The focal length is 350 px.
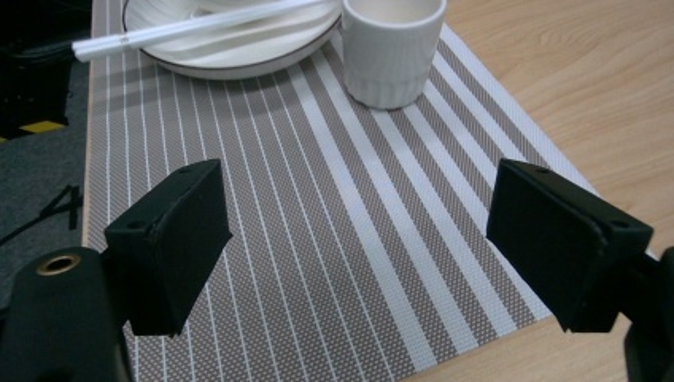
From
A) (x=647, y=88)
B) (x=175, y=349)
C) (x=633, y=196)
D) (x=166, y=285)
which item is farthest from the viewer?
(x=647, y=88)

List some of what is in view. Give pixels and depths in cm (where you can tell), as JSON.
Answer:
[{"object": "striped placemat", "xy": [334, 239], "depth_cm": 20.4}, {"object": "white cup", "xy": [390, 48], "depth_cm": 20.8}, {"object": "white plate", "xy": [239, 61]}]

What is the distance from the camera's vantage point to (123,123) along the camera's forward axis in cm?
25.6

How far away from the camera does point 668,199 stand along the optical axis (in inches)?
8.38

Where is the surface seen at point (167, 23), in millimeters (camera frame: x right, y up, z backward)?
(-147, 146, -297)

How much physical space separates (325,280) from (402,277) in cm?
4.3

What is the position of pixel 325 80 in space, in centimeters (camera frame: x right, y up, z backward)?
(-1.0, 8.8, -27.5)

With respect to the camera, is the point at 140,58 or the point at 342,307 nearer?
the point at 342,307

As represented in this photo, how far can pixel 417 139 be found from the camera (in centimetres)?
24.1

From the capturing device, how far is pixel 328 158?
23.5 cm

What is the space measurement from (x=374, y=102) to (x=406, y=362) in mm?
168

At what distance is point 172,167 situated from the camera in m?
0.234

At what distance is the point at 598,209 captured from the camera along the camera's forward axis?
0.073 m

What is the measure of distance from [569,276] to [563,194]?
18mm

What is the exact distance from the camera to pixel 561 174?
0.733ft

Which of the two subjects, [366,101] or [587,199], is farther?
[366,101]

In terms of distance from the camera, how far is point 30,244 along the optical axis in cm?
102.9

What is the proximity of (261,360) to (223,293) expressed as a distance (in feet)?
0.136
